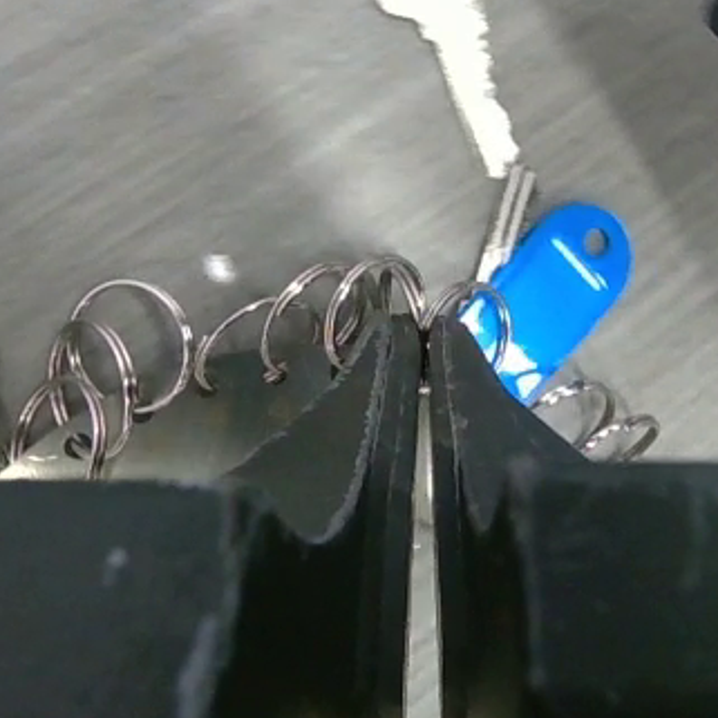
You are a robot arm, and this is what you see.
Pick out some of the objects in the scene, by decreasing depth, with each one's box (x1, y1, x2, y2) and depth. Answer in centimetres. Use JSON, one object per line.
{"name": "metal key ring", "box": [532, 378, 617, 450], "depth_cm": 17.3}
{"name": "silver key", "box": [472, 163, 537, 284], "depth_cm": 16.9}
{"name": "blue key tag", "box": [461, 204, 633, 405], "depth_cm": 16.7}
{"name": "metal key ring", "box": [322, 255, 427, 367], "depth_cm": 16.3}
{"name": "metal key ring", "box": [7, 371, 110, 481], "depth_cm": 14.7}
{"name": "metal key ring", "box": [47, 318, 141, 425], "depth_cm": 14.7}

